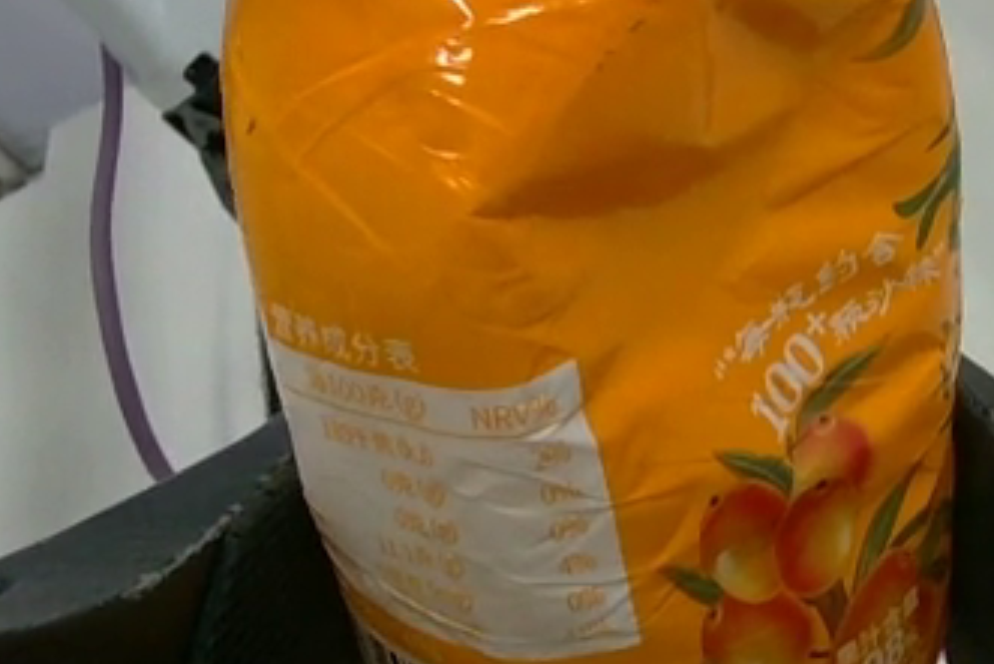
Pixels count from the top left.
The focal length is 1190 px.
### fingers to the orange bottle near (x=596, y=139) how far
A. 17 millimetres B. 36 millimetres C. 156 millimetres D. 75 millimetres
D

